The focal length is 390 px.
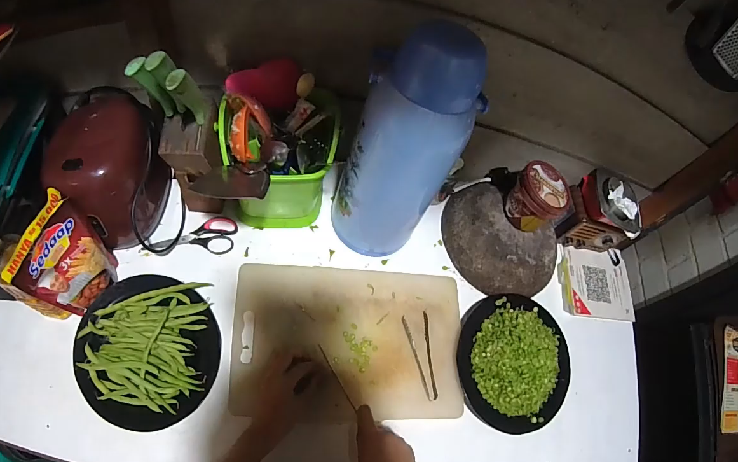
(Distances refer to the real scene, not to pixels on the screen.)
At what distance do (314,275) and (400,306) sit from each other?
13.8 cm

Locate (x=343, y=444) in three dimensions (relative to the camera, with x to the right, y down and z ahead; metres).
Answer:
(-0.029, 0.289, 0.477)

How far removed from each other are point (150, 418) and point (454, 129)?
1.697 ft

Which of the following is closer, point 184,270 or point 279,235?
point 184,270

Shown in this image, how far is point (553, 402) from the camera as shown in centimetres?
55.7

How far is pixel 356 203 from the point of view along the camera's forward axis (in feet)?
1.780

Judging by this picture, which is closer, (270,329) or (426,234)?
(270,329)

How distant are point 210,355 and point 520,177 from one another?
538mm

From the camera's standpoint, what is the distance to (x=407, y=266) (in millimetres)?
635

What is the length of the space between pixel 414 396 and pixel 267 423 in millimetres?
217

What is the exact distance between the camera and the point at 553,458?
53.5 centimetres

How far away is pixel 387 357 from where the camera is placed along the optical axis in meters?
0.544

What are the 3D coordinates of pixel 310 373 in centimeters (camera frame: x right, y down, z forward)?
(-7.6, 18.8, 49.1)

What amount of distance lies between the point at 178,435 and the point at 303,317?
9.80 inches

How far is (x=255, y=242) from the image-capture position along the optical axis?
1.943 ft

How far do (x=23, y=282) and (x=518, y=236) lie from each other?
74.0 centimetres

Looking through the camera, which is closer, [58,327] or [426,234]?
[58,327]

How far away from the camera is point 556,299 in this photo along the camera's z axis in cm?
67.5

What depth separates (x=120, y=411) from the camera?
15.74 inches

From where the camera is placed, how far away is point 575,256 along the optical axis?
2.427 ft

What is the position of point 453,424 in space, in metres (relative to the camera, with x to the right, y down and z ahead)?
(0.136, 0.283, 0.528)
